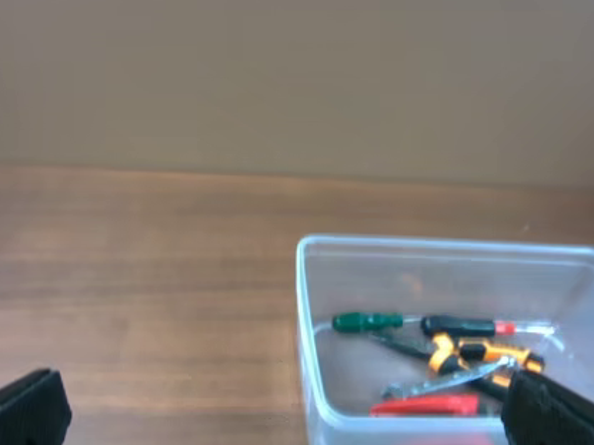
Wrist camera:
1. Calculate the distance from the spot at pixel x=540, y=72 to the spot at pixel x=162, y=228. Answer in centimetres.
54.8 cm.
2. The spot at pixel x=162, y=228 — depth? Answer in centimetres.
56.2 cm.
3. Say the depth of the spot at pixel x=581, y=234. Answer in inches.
25.8 in.
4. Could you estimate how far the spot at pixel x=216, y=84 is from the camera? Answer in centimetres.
60.5 cm.
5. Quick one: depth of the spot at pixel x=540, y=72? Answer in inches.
25.2 in.
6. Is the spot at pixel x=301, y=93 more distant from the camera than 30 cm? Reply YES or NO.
YES.
